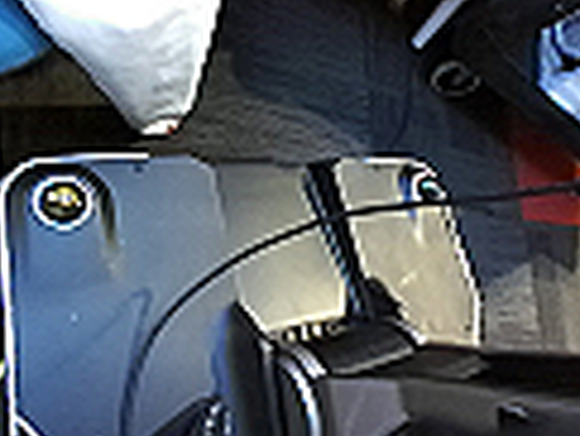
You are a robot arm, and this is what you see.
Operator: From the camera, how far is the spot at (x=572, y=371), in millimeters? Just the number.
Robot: 316
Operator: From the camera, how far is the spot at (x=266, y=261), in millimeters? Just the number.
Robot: 567
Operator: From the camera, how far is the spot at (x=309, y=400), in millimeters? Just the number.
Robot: 382
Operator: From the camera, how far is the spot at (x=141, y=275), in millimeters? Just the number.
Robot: 446
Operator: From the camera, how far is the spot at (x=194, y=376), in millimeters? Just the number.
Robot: 437
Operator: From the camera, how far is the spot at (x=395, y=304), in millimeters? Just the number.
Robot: 611
